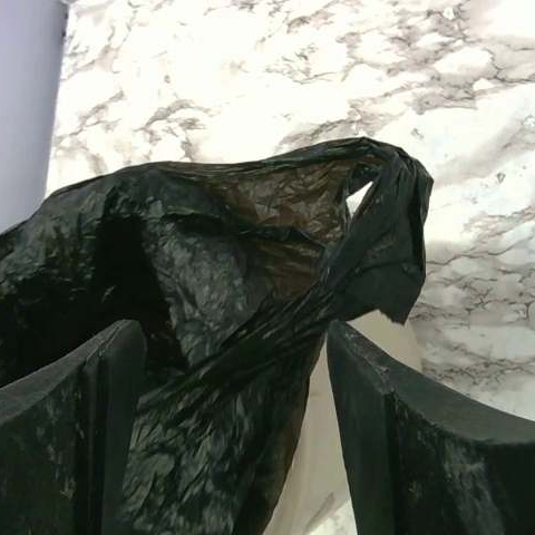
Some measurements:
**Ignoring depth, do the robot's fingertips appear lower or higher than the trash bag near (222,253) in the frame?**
lower

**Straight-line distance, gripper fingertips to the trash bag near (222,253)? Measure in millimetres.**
66 mm

